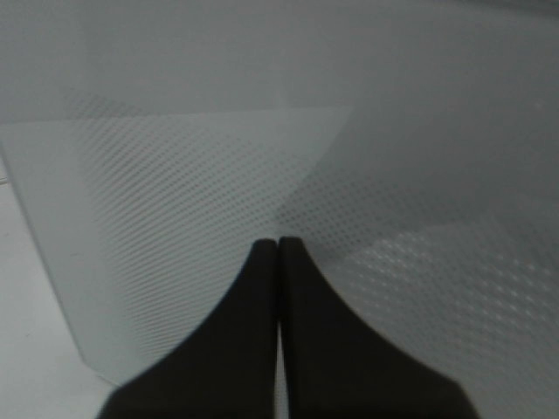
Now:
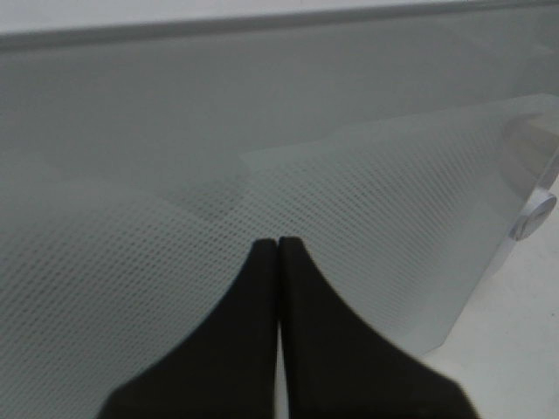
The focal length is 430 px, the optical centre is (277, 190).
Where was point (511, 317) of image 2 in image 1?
out of view
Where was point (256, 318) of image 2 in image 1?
on the gripper
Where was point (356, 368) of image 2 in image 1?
on the gripper
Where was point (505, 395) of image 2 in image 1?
out of view
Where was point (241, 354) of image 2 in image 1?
on the gripper
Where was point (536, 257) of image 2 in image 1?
out of view
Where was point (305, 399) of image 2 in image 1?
on the gripper
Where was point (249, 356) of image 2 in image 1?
on the gripper
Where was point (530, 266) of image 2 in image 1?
out of view
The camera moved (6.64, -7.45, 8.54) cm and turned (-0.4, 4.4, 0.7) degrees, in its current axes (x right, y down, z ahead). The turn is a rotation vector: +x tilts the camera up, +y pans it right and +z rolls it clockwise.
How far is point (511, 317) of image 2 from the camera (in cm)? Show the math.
In image 1: out of view, so can't triangulate
Estimated depth ≈ 33.0 cm
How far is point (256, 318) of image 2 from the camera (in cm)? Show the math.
In image 1: it moves with the camera, so can't triangulate
Estimated depth ≈ 8.0 cm
